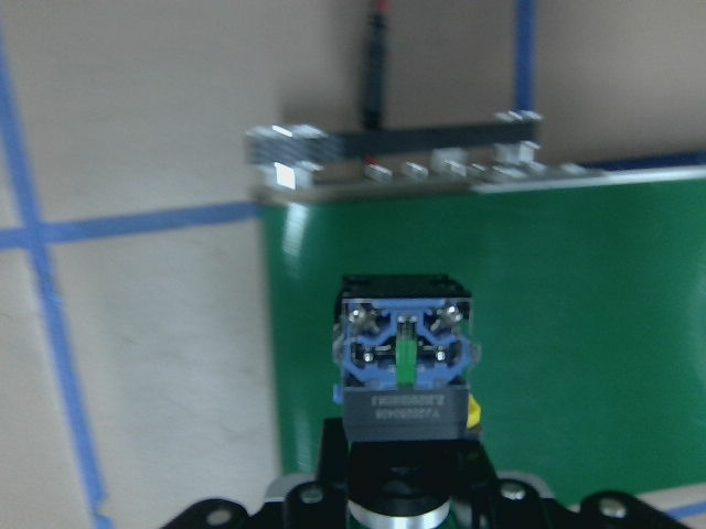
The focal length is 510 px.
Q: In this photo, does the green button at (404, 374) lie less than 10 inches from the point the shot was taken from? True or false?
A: True
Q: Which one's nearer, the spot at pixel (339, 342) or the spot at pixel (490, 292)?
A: Of the spot at pixel (339, 342) and the spot at pixel (490, 292), the one in front from the camera's view is the spot at pixel (339, 342).
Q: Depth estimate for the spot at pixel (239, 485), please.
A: The distance from the camera to the spot at pixel (239, 485) comes out to 11.2 inches.
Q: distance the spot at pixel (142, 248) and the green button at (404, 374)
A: The spot at pixel (142, 248) and the green button at (404, 374) are 6.4 inches apart.
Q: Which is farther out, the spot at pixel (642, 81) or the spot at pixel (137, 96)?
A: Of the spot at pixel (642, 81) and the spot at pixel (137, 96), the more distant from the viewpoint is the spot at pixel (642, 81).
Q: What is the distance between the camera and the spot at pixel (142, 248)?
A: The scene depth at the spot at pixel (142, 248) is 9.6 inches.
